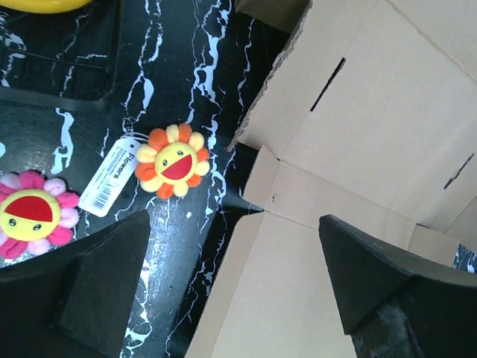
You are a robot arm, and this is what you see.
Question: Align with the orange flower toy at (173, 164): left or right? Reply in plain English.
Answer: Left, judging by the image.

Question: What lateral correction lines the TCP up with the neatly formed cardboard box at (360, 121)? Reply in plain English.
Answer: That's 13.8 cm to the right.

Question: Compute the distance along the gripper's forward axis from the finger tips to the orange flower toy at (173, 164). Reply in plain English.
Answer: The orange flower toy at (173, 164) is 9.6 cm ahead.

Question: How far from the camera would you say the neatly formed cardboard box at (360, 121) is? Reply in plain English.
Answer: I'd estimate 33.0 cm.

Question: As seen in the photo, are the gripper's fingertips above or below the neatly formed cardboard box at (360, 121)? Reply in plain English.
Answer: In the photo, the gripper's fingertips are below the neatly formed cardboard box at (360, 121).

